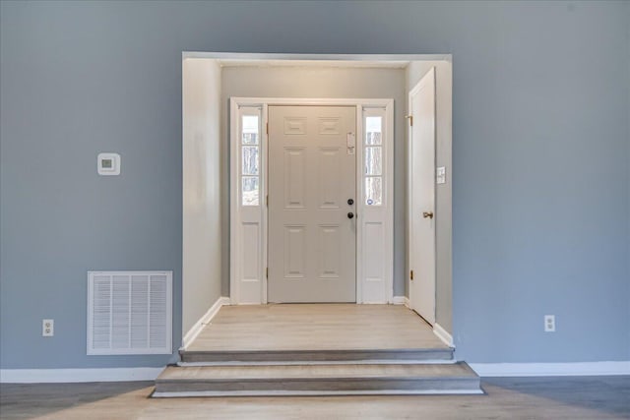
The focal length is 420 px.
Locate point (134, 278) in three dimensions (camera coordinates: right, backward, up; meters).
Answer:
(-1.20, -2.80, -0.46)

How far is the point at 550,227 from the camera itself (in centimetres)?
289

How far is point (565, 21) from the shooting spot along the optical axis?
289 cm

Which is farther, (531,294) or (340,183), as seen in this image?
(340,183)

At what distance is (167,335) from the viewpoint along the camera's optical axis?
111 inches

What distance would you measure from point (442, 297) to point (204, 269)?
1.91 meters

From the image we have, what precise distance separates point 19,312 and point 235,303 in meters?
1.89

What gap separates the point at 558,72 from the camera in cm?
289

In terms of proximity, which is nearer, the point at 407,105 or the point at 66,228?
the point at 66,228

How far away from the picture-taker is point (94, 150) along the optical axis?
2799mm

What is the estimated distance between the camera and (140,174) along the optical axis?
281cm

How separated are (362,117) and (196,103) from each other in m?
1.79

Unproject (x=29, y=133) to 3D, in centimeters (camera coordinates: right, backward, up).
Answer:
(-189, -278, 51)

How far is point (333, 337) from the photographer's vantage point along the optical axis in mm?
3086

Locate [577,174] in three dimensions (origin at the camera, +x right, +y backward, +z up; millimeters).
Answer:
(1806, -2895, 244)

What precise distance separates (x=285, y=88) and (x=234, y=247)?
1708 mm

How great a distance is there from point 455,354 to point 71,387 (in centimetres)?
254

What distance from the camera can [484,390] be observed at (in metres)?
2.67

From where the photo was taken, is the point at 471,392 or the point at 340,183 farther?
the point at 340,183

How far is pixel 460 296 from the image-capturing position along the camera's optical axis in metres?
2.88

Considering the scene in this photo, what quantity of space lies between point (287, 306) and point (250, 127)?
1.85 meters
